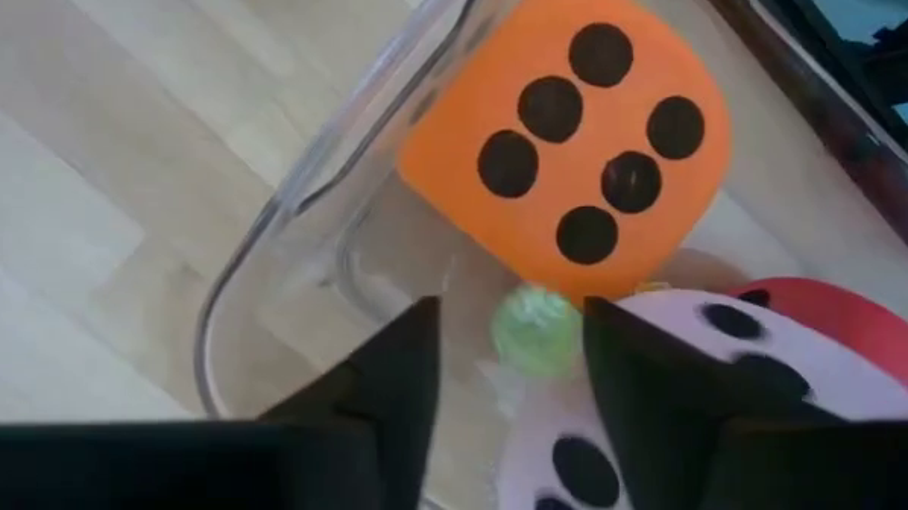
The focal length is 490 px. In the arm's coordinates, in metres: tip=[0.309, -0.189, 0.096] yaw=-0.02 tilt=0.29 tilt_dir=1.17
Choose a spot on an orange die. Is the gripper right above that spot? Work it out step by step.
Orange die: at (567, 154)
Going straight down, the gripper lands at: (468, 255)
Offset right in the picture ≈ 0.018 m
Offset up in the picture ≈ 0.039 m
Picture right, in the arm's axes = (cos(yaw), sin(yaw)) = (cos(-0.02), sin(-0.02)) = (1.000, -0.020)
Picture up, in the arm's axes = (-sin(yaw), cos(yaw)) = (0.020, 1.000)
Move = offset right × picture right + offset up × picture up = 0.018 × (1.000, -0.020) + 0.039 × (0.020, 1.000) = (0.019, 0.039) m
New position = tip + move = (0.309, -0.189) + (0.019, 0.039) = (0.328, -0.150) m
Length of the move = √(0.019² + 0.039²) = 0.043 m
Lined up (within 0.02 m)? 0.043 ≥ 0.02, so no
